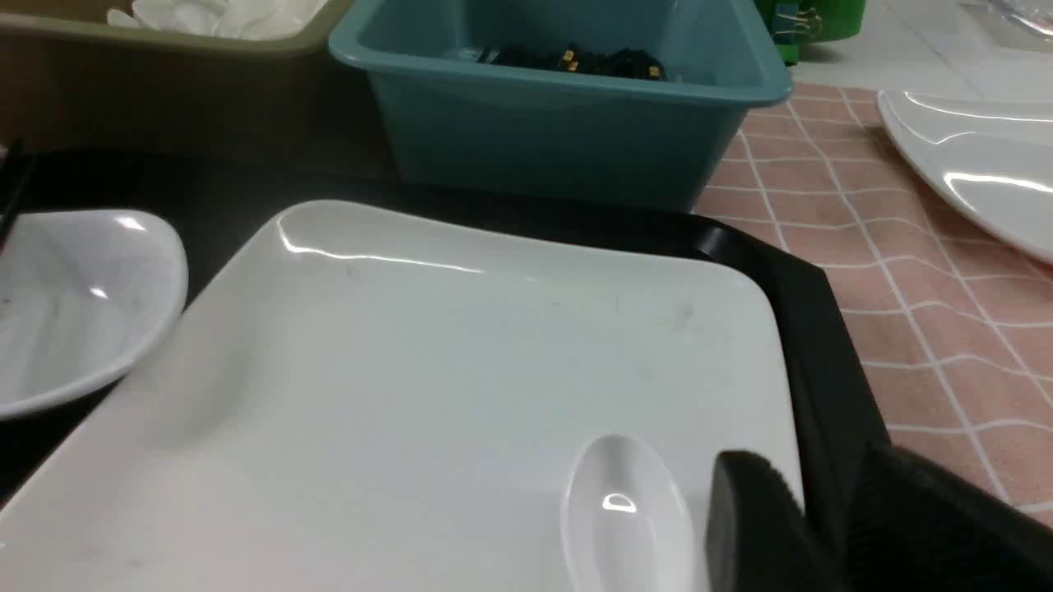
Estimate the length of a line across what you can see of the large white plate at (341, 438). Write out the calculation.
True size ~ 25.3 cm
Opposite edges: (110, 397), (789, 397)
Size in pixels = 789 - 110 = 679 px
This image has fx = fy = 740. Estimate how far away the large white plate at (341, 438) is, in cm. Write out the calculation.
Distance = focal length * true size / size in pixels = 740 * 25.3 / 679 = 27.6 cm
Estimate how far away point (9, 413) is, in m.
0.25
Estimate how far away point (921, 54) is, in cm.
68.7
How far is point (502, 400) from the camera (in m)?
0.30
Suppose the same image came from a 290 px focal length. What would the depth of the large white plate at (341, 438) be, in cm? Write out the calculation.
Distance = focal length * true size / size in pixels = 290 * 25.3 / 679 = 10.8 cm
